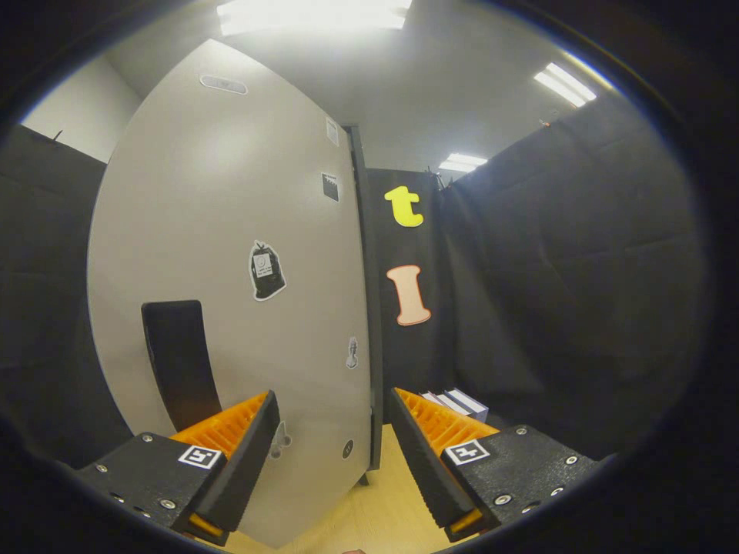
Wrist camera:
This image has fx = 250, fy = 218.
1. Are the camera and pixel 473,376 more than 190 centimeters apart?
No.
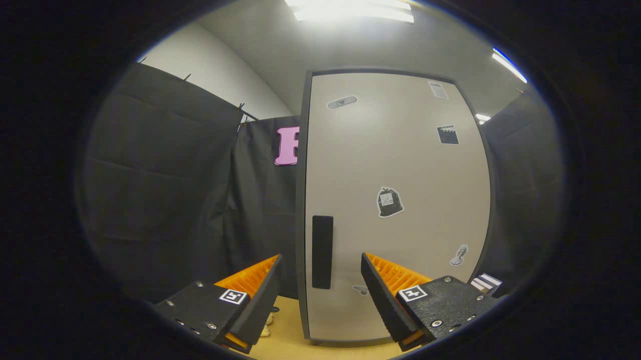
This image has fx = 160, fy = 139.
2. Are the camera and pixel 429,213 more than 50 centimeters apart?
No.
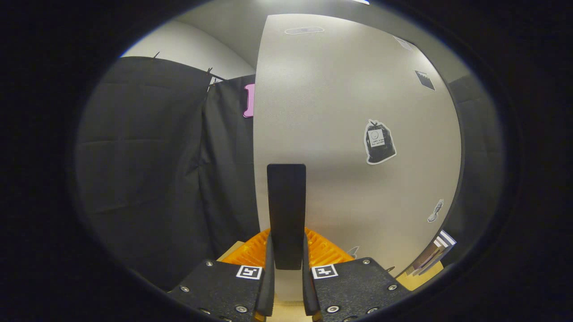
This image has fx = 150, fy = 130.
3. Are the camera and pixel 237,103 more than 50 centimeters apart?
Yes.
